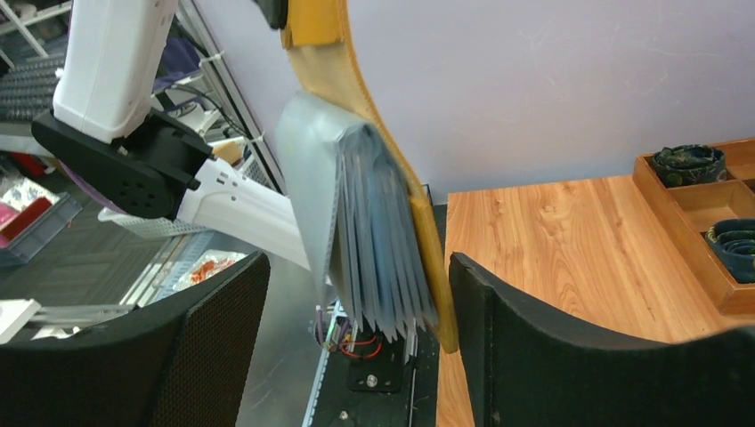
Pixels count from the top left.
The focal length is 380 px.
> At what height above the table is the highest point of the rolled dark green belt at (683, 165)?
Approximately 8.3 centimetres.
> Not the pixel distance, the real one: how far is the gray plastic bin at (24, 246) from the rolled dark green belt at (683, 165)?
Approximately 372.0 centimetres.
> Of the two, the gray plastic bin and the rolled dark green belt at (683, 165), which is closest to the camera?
The rolled dark green belt.
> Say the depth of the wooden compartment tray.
Approximately 53.8 centimetres.
